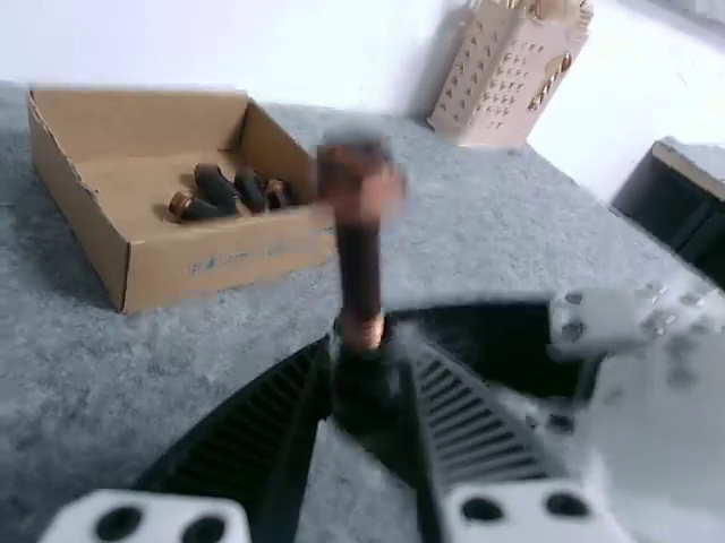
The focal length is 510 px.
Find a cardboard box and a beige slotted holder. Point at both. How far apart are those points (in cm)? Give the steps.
Cardboard box: at (114, 152), depth ≈ 36.3 cm
Beige slotted holder: at (514, 57), depth ≈ 57.4 cm
Gap across the image ≈ 37.9 cm
Depth gap = 57.4 − 36.3 = 21.1 cm
Distance = √(gap across the image² + depth gap²) = √(37.9² + 21.1²) = 43.4 cm
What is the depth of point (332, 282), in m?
0.339
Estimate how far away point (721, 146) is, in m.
1.208
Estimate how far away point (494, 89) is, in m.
0.595
